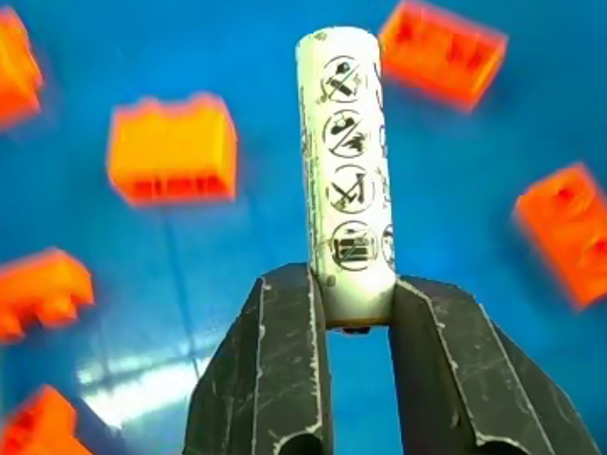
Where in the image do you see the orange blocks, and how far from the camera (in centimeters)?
[174, 147], 18.1 centimeters

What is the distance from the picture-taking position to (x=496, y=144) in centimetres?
18.4

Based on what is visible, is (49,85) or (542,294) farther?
(49,85)

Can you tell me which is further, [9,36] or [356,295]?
[9,36]

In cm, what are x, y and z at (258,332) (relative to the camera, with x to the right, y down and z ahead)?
(-0.5, 1.3, 7.9)

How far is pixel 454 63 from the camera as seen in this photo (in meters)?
0.186

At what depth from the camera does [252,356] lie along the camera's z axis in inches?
2.93

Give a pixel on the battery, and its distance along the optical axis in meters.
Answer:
(346, 176), 0.107 meters

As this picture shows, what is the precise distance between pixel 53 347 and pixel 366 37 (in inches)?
4.85

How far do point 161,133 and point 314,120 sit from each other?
0.084 m

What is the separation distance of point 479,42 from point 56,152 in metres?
0.130

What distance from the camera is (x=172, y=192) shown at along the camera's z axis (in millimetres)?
189

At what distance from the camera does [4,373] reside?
181mm

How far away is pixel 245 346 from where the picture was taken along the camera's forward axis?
0.077 m

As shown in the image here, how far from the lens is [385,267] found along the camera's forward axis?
105 mm

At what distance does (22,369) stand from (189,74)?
4.00 inches

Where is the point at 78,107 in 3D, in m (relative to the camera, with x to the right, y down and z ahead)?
(-0.071, -0.038, 0.214)

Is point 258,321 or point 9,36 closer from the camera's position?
point 258,321

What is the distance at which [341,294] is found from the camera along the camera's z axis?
4.08 inches
